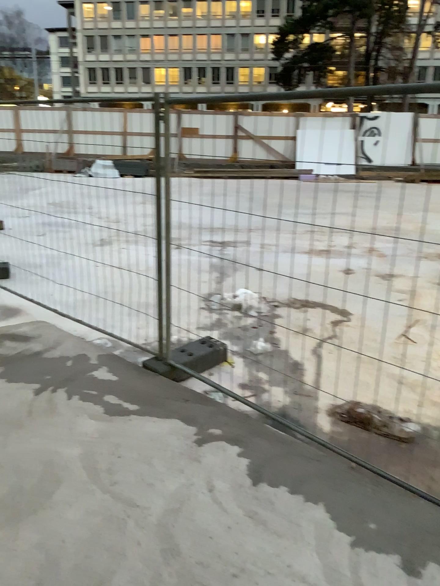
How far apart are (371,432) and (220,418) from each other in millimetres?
925

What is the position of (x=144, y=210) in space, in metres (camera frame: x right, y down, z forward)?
(-0.53, -0.54, 3.43)

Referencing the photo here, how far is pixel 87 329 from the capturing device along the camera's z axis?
428 centimetres

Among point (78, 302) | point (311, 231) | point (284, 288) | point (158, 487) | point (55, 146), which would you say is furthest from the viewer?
point (78, 302)

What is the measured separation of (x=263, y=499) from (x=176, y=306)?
156 centimetres

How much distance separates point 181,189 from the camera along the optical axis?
3.13 meters

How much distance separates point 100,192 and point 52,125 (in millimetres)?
727

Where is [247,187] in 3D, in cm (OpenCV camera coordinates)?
(16, -55, 269)

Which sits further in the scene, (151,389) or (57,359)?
(57,359)

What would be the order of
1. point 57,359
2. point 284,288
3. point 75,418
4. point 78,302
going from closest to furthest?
point 284,288 → point 75,418 → point 57,359 → point 78,302

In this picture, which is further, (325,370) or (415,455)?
(325,370)

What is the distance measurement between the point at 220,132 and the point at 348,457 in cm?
191

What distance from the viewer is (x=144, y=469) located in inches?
93.9

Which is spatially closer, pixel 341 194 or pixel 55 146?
pixel 341 194

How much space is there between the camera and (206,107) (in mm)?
2879

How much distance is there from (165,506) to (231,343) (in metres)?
2.02

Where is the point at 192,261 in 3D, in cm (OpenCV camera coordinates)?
(-17, -17, 318)

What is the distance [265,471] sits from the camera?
7.77ft

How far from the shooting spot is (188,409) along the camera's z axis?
2967 mm

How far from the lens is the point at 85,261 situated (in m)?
4.05

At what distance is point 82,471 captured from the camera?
7.77 ft

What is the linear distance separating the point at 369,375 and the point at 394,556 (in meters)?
1.84

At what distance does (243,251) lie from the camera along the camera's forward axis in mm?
2809
